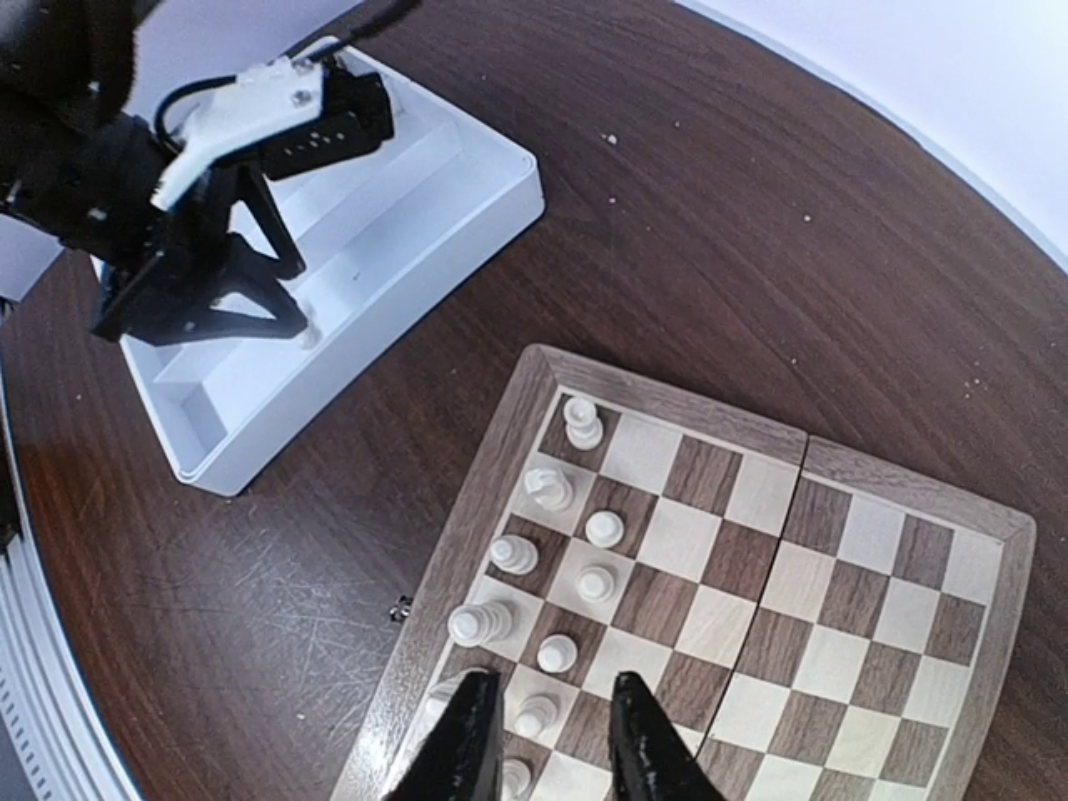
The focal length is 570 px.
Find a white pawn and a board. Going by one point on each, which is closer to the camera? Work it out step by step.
White pawn: at (584, 429), depth ≈ 25.1 cm
Board: at (806, 608), depth ≈ 21.8 cm
Compare the depths: 21.8 < 25.1
Closer: board
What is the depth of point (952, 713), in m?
0.19
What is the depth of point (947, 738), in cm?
18.3
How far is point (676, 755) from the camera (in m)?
0.06
